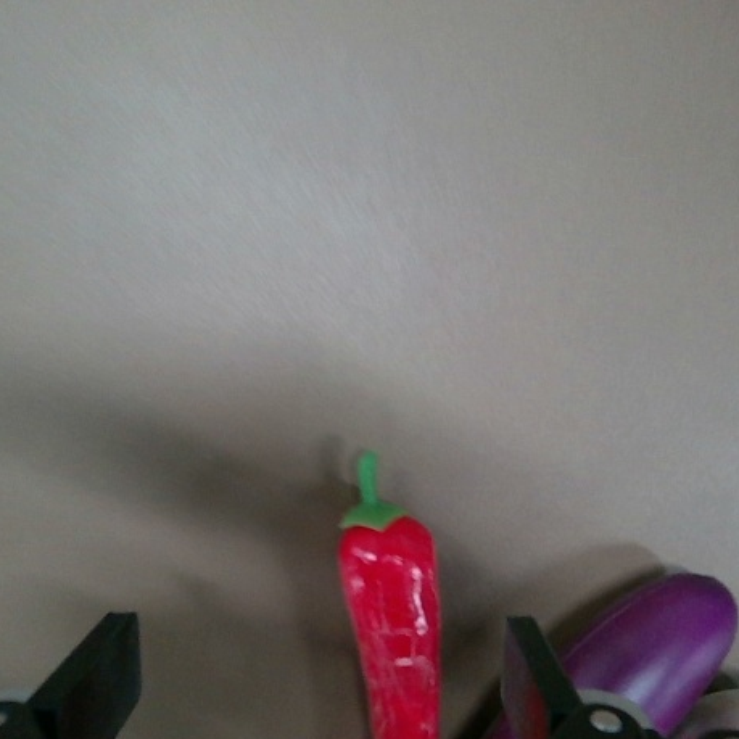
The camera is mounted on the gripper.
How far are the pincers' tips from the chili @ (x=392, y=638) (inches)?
Measured from the fingertips, the chili @ (x=392, y=638) is 1.3 inches away.
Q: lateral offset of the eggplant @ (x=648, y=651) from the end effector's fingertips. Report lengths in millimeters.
Compared with the fingertips, the eggplant @ (x=648, y=651) sits off to the side by 100 millimeters right.
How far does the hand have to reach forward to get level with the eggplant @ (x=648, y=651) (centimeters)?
The axial distance from the jaws to the eggplant @ (x=648, y=651) is 2.9 centimeters.
